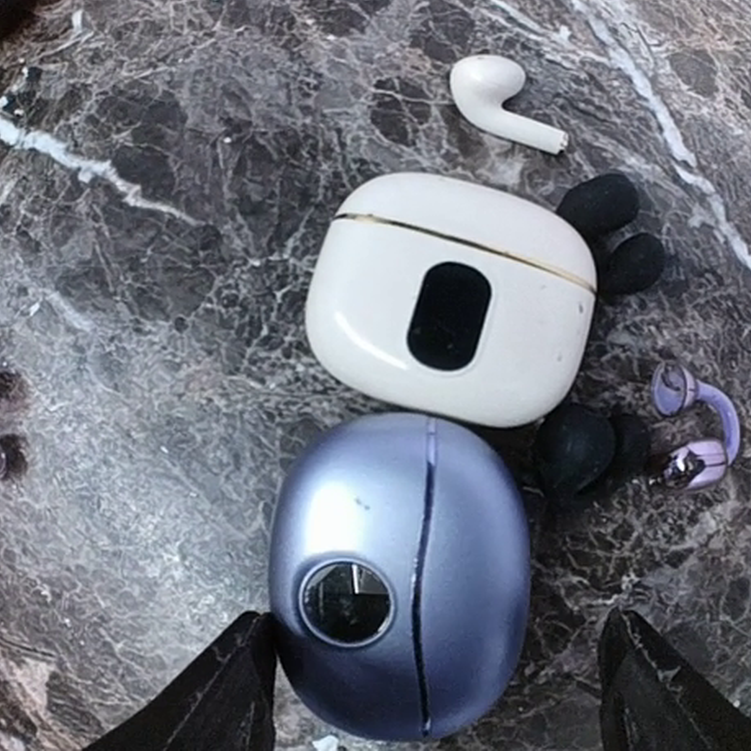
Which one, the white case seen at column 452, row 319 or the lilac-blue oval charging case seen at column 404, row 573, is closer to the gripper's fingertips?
the lilac-blue oval charging case
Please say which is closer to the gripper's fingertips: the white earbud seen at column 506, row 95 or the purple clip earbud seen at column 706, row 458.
the purple clip earbud
